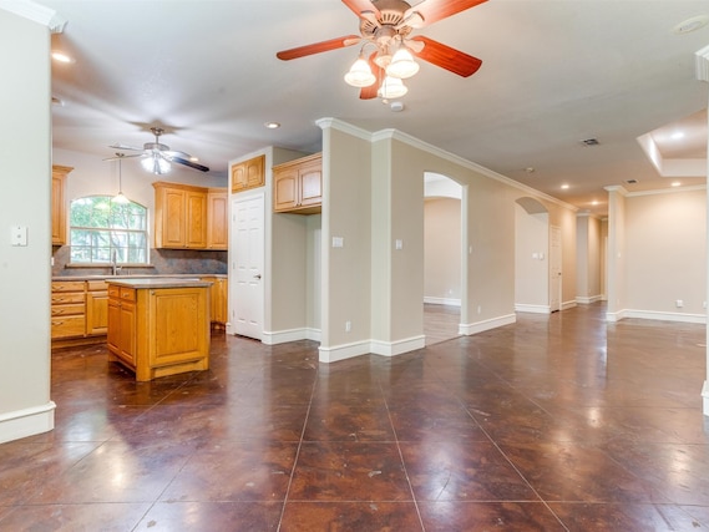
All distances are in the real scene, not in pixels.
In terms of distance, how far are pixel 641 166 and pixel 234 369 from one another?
654 centimetres

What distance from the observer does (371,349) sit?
460cm

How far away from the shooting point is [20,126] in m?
2.23

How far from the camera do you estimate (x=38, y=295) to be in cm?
230

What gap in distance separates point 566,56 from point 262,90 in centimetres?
242

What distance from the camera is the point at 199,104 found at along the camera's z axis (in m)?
3.65

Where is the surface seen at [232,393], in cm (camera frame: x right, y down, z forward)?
(-102, 106, 313)

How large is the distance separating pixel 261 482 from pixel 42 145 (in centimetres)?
239

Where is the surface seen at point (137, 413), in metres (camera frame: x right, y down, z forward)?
(-1.56, 1.06, 2.68)

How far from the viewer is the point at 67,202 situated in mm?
5386

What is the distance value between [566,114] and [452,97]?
130cm

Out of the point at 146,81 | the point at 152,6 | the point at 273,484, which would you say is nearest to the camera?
the point at 273,484

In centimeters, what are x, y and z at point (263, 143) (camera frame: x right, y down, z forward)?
(-121, -161, 498)

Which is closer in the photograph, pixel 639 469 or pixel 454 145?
pixel 639 469

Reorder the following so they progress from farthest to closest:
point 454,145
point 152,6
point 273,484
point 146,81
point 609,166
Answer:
point 609,166 > point 454,145 > point 146,81 > point 152,6 > point 273,484

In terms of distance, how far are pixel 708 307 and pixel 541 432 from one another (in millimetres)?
1629

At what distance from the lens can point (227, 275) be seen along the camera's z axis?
6121 mm

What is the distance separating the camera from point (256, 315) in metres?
5.31

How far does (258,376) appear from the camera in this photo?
3.59 m

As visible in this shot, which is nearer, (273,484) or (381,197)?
(273,484)

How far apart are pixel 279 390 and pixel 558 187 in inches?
269

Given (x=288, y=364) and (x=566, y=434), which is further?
(x=288, y=364)

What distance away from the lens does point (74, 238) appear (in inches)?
218
